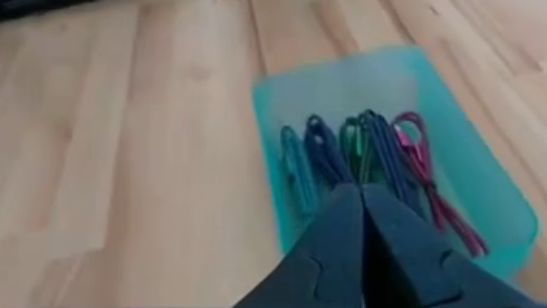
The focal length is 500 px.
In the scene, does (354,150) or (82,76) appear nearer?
(354,150)

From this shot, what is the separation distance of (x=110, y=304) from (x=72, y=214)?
95 millimetres

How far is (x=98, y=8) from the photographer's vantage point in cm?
64.4

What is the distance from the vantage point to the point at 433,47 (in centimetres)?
45.8

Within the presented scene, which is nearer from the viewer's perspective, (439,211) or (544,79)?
(439,211)

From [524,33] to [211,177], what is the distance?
31.5 centimetres

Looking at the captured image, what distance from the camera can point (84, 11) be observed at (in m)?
0.64

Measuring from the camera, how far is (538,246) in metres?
0.30

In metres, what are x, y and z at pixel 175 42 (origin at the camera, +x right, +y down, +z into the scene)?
(-0.105, -0.122, 0.551)

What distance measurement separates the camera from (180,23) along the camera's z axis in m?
0.58

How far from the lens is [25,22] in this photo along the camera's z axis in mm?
656

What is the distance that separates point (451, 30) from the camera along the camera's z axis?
1.552 feet

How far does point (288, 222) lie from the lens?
342 millimetres

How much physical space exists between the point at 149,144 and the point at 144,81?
0.10 meters

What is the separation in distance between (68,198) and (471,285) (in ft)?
1.28

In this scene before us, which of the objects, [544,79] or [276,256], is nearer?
[276,256]

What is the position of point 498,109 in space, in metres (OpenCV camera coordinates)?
(0.179, -0.036, 0.385)
